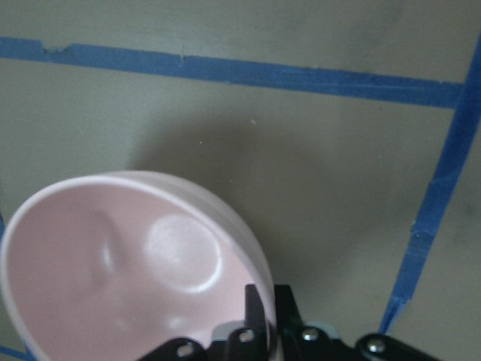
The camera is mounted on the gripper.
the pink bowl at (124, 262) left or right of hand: left
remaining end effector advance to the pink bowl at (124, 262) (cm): 2.7
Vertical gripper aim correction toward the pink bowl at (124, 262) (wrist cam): up
